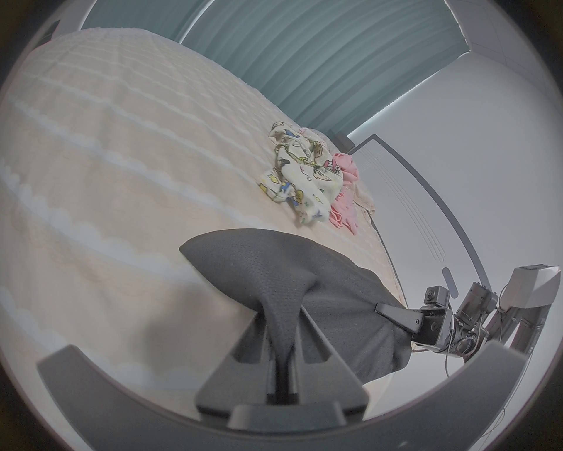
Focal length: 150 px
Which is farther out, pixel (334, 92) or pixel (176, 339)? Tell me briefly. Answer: Pixel (334, 92) sits farther back.
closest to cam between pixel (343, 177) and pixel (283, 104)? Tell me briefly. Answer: Going with pixel (343, 177).
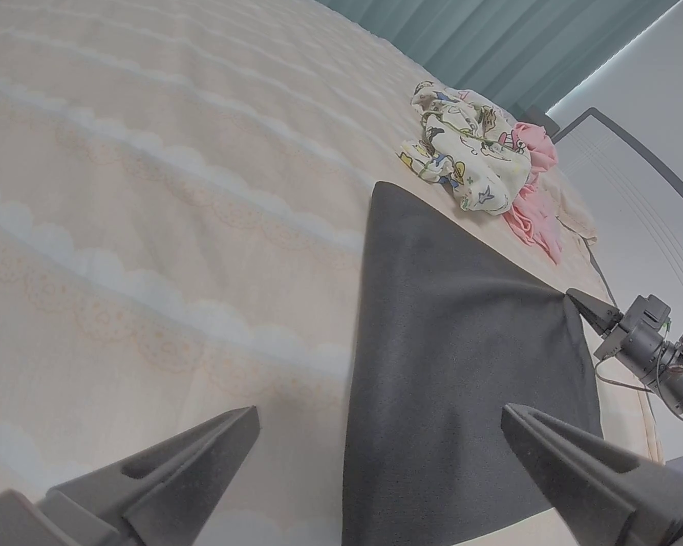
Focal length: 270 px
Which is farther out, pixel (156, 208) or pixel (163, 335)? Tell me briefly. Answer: Pixel (156, 208) sits farther back.
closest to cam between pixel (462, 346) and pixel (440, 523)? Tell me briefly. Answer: Going with pixel (440, 523).
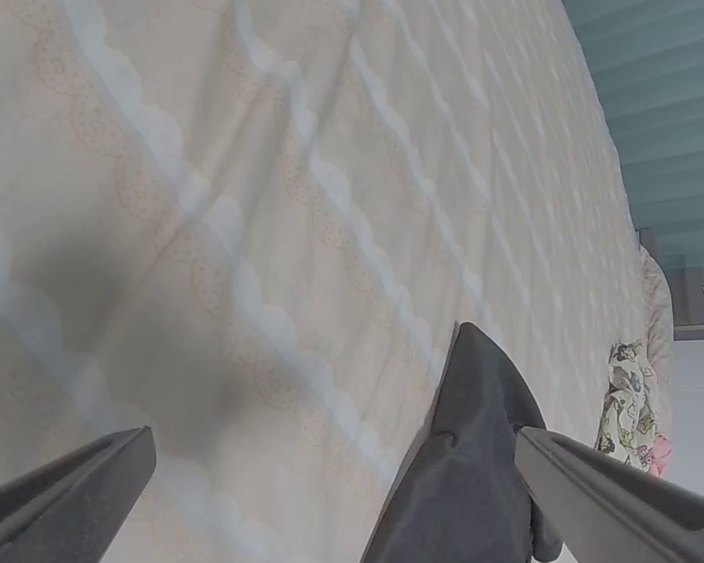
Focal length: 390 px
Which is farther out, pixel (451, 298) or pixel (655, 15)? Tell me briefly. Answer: Pixel (655, 15) sits farther back.
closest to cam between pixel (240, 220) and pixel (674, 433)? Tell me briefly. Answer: Going with pixel (240, 220).
